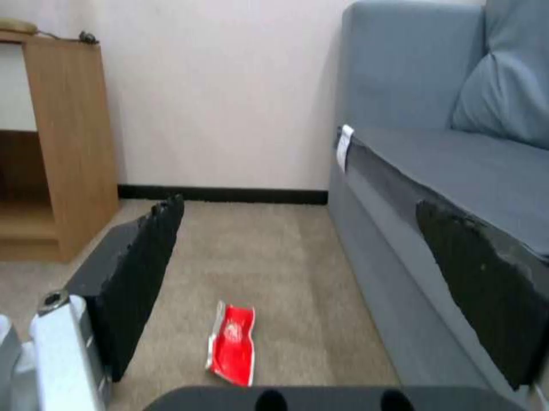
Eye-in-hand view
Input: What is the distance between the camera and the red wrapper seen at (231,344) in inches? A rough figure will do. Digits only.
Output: 22
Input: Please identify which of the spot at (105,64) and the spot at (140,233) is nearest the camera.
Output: spot at (140,233)
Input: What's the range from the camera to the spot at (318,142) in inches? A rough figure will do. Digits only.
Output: 45
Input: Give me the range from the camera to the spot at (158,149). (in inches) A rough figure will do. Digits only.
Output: 43
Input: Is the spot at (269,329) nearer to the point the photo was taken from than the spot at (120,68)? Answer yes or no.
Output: yes
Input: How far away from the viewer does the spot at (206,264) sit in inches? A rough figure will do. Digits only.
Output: 32
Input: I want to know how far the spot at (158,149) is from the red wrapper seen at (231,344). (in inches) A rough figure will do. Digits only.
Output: 30
